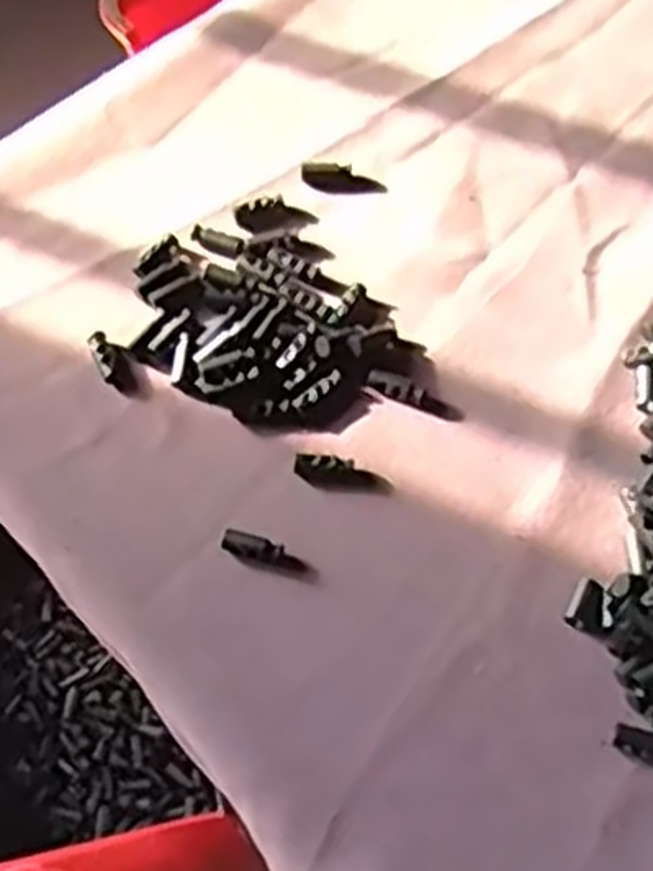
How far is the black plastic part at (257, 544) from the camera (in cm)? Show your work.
Edge pixels: (222, 537), (285, 556)
Actual size ≈ 2.5 cm
Apparent size = √((285 − 222)² + (556 − 537)²) = 66 px
Focal length ≈ 1100 px
Depth = focal length × actual size / apparent size = 1100 × 2.5 / 66 = 41.7 cm
